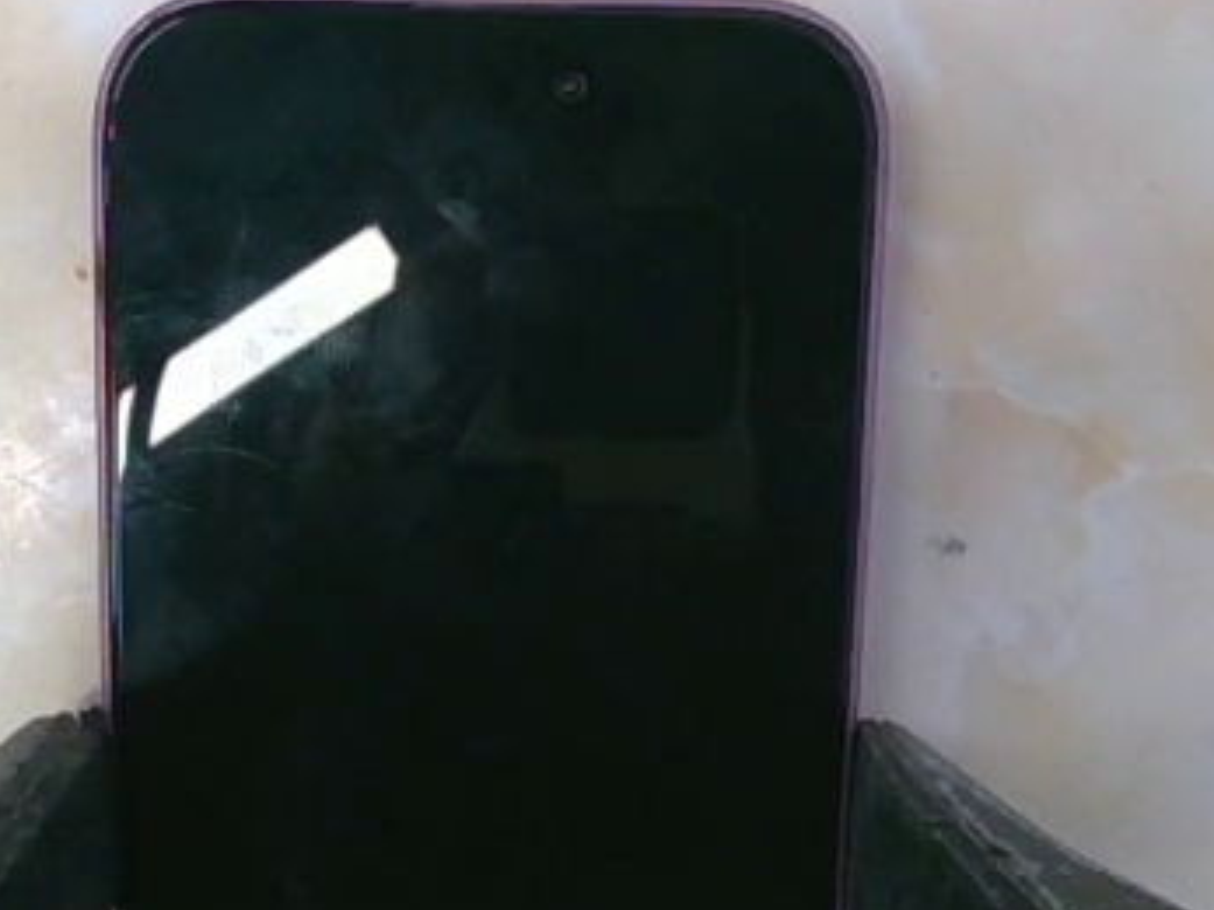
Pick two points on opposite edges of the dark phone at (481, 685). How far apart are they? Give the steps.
True span ≈ 7.2 cm
Opposite edges: (110, 685), (851, 685)
Apparent span = 851 − 110 = 741 px
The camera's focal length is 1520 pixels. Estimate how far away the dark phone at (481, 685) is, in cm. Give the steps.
Distance = focal length × true span ÷ apparent span = 1520 × 7.2 ÷ 741 = 14.8 cm
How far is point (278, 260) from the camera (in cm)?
14.1
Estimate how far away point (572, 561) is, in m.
0.146
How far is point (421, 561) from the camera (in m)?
0.146
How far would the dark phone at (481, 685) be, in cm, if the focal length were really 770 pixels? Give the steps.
Distance = focal length × true span ÷ apparent span = 770 × 7.2 ÷ 741 = 7.5 cm
